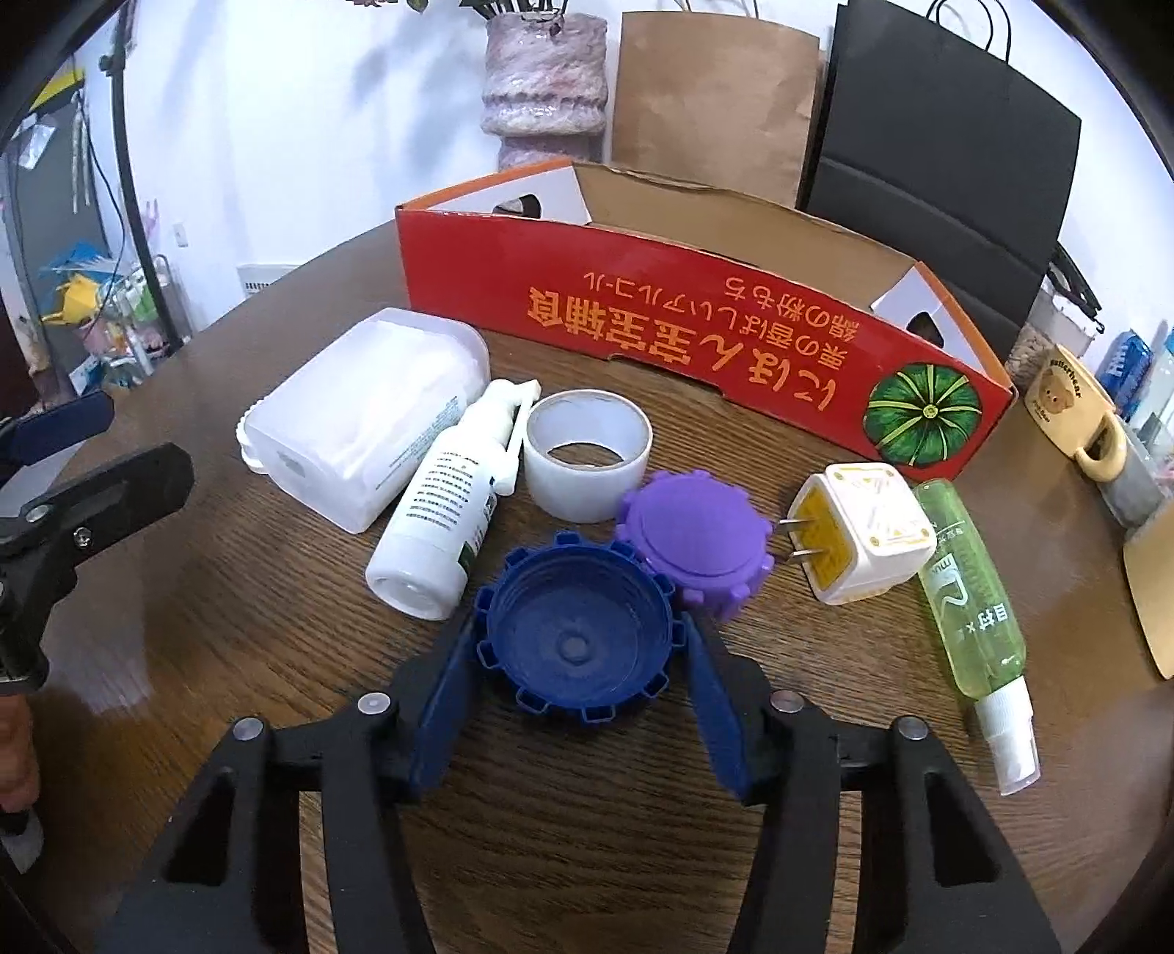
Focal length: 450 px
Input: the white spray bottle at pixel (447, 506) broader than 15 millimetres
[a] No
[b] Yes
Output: b
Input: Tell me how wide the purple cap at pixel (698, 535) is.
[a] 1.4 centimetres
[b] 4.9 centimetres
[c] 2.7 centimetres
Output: b
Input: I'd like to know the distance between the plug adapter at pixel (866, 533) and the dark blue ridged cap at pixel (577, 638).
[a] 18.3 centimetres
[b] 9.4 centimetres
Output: b
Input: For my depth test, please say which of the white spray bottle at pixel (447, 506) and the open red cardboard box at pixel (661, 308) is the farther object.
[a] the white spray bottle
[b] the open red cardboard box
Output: b
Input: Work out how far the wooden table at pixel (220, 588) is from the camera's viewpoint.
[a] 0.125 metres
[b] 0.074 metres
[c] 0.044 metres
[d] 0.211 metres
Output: a
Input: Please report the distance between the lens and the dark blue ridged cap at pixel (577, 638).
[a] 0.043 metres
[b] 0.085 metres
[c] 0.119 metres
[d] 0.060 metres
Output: c
